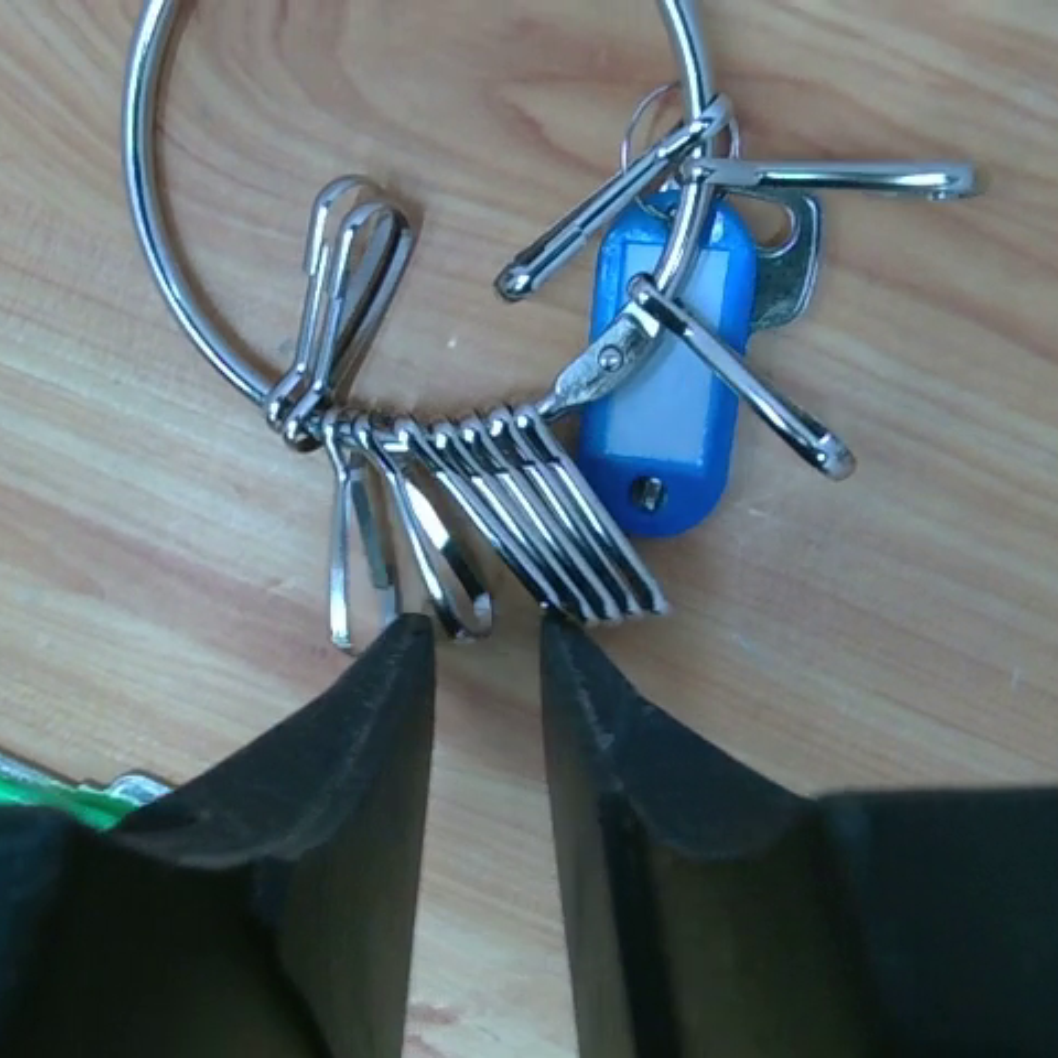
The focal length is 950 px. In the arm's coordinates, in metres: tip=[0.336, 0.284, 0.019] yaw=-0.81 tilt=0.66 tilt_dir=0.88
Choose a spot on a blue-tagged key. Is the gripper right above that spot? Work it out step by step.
Blue-tagged key: at (655, 428)
Going straight down, the gripper lands at: (463, 634)
Gap right in the picture ≈ 0.029 m
Gap up in the picture ≈ 0.033 m
Picture right, in the arm's axes = (cos(yaw), sin(yaw)) = (cos(-0.81), sin(-0.81)) = (0.689, -0.724)
Picture up, in the arm's axes = (-sin(yaw), cos(yaw)) = (0.724, 0.689)
Move = gap right · picture right + gap up · picture up = 0.029 · (0.689, -0.724) + 0.033 · (0.724, 0.689) = (0.044, 0.002) m
New position = tip + move = (0.336, 0.284) + (0.044, 0.002) = (0.380, 0.286) m
Length of the move = √(0.044² + 0.002²) = 0.044 m
Lined up (within 0.02 m)? 0.044 ≥ 0.02, so no
